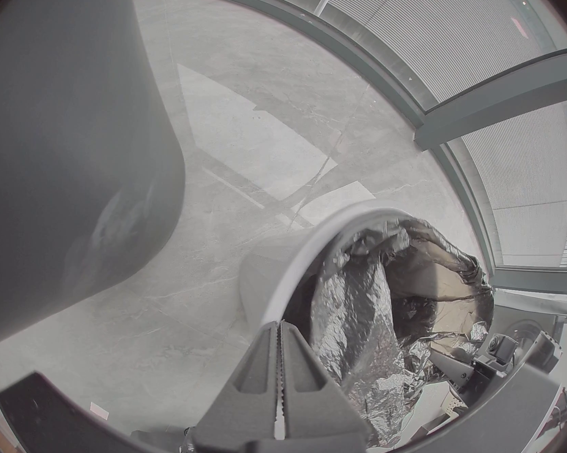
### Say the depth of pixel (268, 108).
36.8 centimeters

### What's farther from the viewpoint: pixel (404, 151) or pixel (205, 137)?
Pixel (404, 151)

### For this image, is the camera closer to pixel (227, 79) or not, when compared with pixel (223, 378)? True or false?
False

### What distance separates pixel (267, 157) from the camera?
35.8 centimeters

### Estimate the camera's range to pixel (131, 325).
24.0 centimeters

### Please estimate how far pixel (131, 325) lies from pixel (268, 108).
55.4 centimeters

